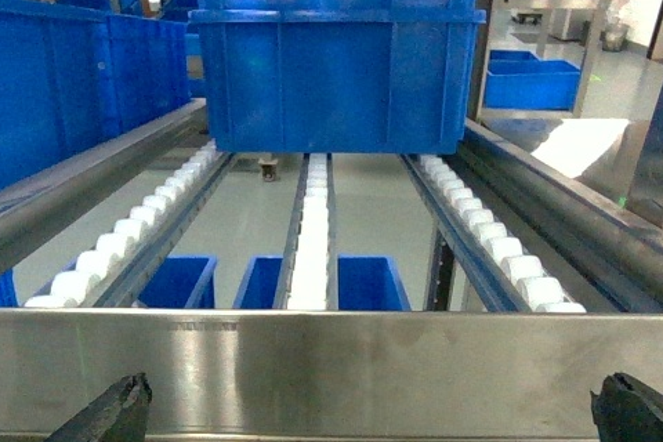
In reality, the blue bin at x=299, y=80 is 16.3 centimetres wide.
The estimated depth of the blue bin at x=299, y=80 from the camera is 68.1 centimetres.
